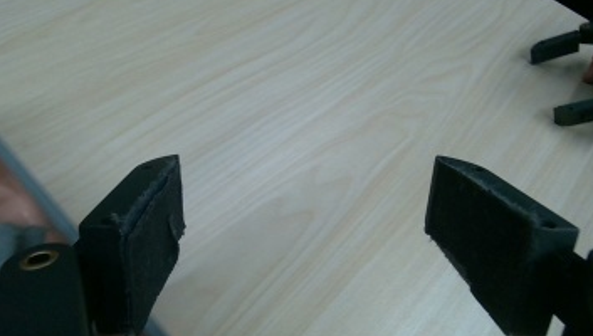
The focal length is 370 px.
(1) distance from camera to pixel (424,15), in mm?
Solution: It's 399 millimetres away.
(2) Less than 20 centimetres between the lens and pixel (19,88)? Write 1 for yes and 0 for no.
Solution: 0
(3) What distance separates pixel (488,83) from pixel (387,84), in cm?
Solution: approx 11.0 centimetres
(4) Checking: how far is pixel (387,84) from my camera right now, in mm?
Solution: It's 333 millimetres away.
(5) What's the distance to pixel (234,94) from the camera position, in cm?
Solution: Depth: 29.0 centimetres.
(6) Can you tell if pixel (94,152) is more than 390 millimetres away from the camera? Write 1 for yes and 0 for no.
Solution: 0
